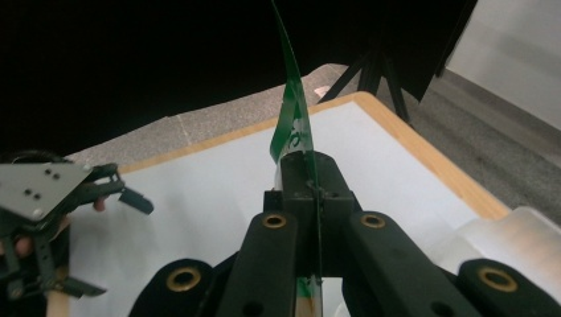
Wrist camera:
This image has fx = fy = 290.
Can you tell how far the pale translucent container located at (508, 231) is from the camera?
30.8 cm

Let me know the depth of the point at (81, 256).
35.6 cm

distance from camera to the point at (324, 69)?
185.4 cm

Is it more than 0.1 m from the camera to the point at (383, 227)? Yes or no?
no

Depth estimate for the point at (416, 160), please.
45.4 cm

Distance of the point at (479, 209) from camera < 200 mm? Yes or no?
no

